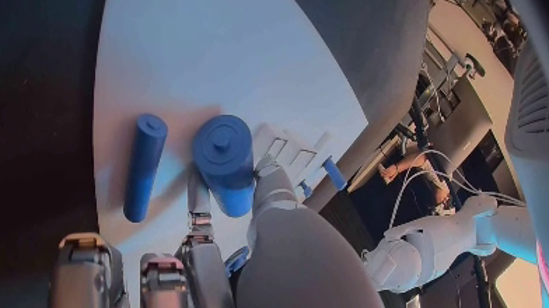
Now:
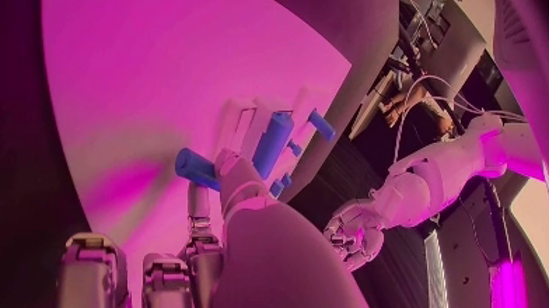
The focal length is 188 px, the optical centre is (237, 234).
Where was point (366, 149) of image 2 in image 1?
[360, 204]
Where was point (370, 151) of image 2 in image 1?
[364, 208]
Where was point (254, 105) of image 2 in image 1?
[285, 137]
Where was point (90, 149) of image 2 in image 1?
[121, 118]
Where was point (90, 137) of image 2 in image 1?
[124, 106]
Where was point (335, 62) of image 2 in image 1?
[356, 116]
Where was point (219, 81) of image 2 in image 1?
[260, 101]
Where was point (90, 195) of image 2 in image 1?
[106, 169]
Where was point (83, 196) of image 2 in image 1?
[98, 168]
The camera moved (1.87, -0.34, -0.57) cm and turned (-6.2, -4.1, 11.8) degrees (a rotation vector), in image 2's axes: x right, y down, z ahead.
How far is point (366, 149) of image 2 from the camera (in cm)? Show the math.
Same point in image 1: (360, 204)
Lens distortion: too large to triangulate
Estimated depth ≈ 195.9 cm
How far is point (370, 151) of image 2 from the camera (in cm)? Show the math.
Same point in image 1: (364, 208)
Lens distortion: too large to triangulate
Estimated depth ≈ 194.3 cm
